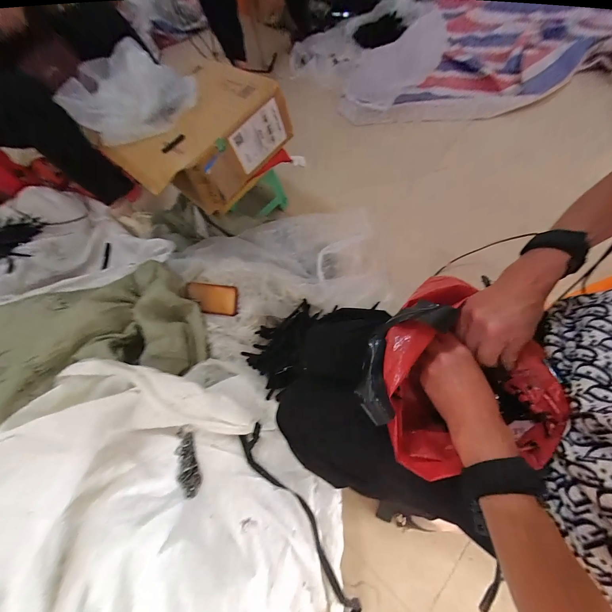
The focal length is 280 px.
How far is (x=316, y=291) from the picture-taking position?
2.355ft

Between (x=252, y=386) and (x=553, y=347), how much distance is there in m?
0.538

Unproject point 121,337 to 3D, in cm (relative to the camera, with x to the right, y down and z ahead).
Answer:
(-42.9, 7.2, 64.1)

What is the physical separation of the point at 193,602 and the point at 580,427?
0.597 m

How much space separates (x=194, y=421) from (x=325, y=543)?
32.5 cm

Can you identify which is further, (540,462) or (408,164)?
(408,164)

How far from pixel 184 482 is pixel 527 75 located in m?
1.683

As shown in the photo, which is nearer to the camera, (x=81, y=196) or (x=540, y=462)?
(x=540, y=462)

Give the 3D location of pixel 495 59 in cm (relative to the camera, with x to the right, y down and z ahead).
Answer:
(68.9, -89.6, 100.5)

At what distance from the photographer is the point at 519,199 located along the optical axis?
5.132ft

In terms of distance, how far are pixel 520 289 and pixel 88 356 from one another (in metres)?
0.738

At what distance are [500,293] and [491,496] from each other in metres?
0.199

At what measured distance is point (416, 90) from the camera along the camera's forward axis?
1.047 m

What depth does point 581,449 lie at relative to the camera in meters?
0.261

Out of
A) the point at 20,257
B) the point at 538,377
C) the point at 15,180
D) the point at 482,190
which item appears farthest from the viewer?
the point at 482,190

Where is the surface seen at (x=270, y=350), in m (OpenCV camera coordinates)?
(-0.090, 0.113, 0.700)

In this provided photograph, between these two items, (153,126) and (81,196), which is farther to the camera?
(81,196)

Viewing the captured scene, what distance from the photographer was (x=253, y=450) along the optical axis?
548mm

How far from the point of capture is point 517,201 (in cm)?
156.6

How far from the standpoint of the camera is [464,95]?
101.9 centimetres

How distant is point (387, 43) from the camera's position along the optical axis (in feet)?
3.283

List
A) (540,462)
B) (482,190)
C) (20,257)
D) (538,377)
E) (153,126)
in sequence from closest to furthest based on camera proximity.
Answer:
(540,462)
(538,377)
(153,126)
(20,257)
(482,190)

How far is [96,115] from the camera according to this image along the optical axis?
0.660 metres
